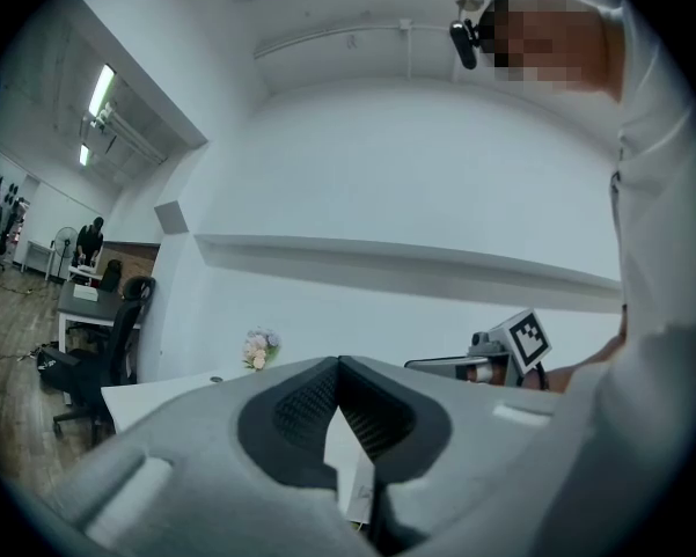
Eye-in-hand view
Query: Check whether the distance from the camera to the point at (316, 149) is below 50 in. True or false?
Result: True.
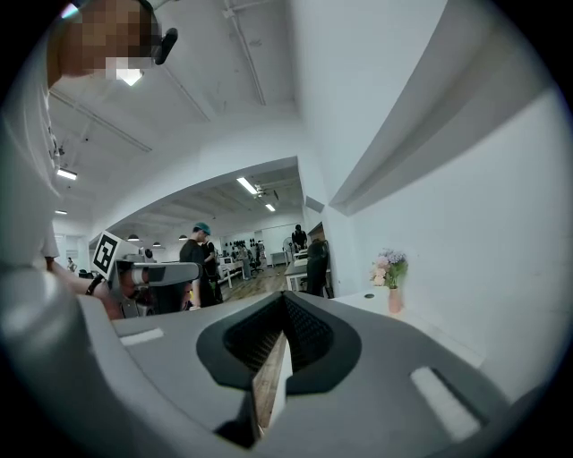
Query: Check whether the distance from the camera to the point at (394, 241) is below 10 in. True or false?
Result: False.
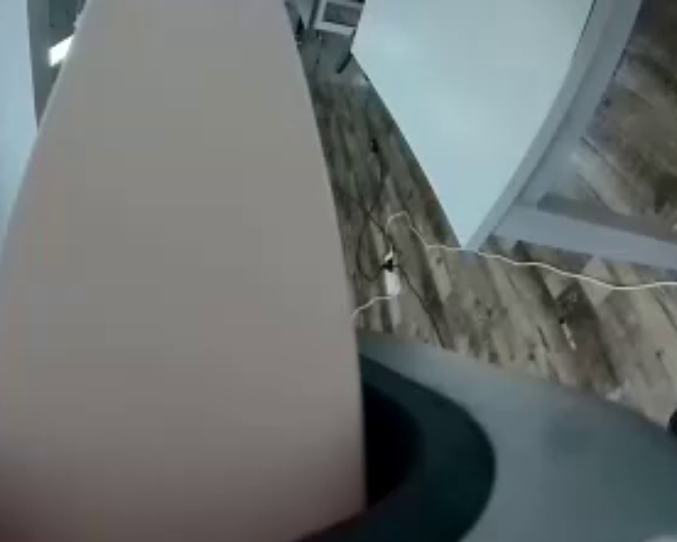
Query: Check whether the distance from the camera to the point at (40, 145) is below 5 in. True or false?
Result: True.
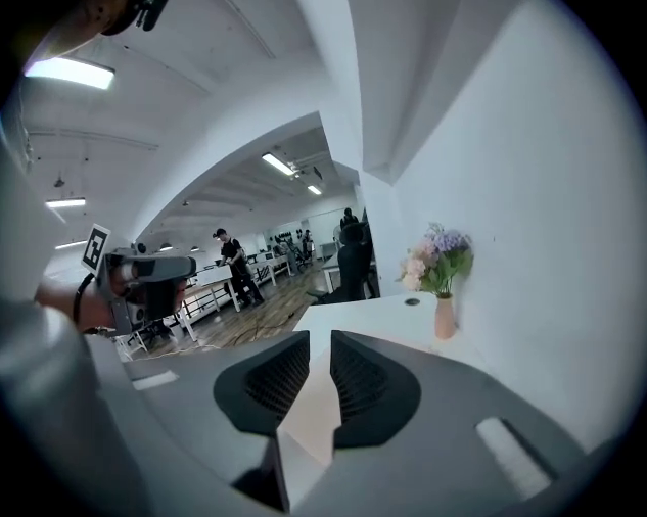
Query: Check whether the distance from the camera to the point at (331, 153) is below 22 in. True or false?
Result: False.
